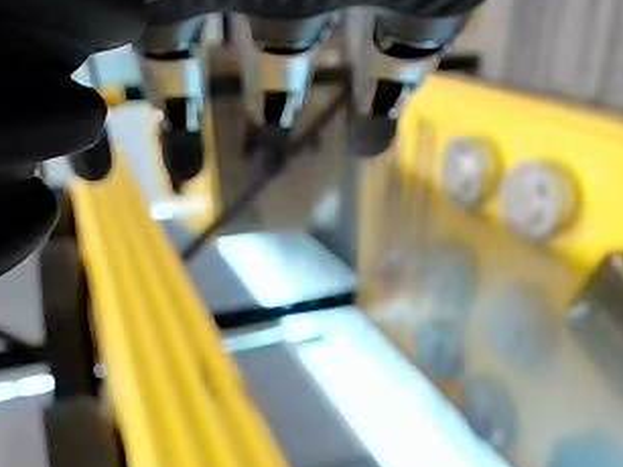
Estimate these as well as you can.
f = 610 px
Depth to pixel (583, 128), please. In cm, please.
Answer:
65.1 cm
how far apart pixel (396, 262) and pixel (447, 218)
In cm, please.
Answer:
15.5 cm
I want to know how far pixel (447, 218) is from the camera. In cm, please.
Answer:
86.2 cm
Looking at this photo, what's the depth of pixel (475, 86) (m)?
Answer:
0.786 m
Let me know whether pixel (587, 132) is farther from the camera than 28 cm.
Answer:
Yes
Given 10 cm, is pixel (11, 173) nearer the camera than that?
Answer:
Yes
